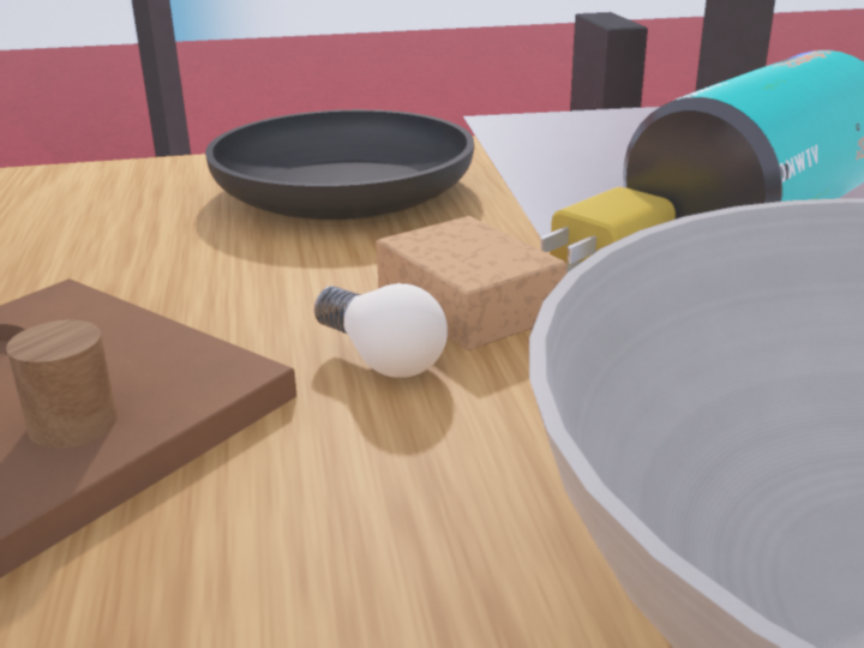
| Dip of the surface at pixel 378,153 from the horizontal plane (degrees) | 29° |
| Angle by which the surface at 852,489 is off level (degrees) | 12° |
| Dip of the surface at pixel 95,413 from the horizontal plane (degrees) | 90° |
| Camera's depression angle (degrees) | 27° |
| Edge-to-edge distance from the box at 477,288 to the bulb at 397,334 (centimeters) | 1.0 cm |
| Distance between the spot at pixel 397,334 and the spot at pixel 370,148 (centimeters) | 24.1 cm |
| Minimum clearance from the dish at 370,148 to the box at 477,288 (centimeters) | 4.7 cm |
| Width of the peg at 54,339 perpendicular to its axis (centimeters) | 2.3 cm |
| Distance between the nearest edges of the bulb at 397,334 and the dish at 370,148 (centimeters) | 8.9 cm |
